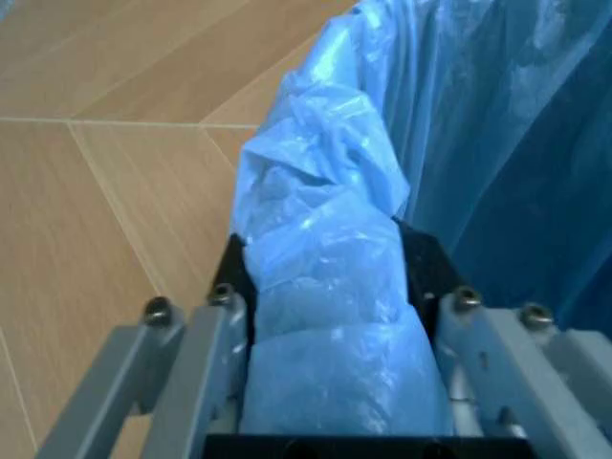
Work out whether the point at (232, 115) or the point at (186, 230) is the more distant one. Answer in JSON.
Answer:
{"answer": "point at (232, 115)"}
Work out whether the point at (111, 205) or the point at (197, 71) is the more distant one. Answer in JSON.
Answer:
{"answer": "point at (197, 71)"}
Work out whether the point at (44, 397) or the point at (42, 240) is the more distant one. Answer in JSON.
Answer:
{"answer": "point at (42, 240)"}
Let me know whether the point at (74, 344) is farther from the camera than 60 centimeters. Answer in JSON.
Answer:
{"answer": false}
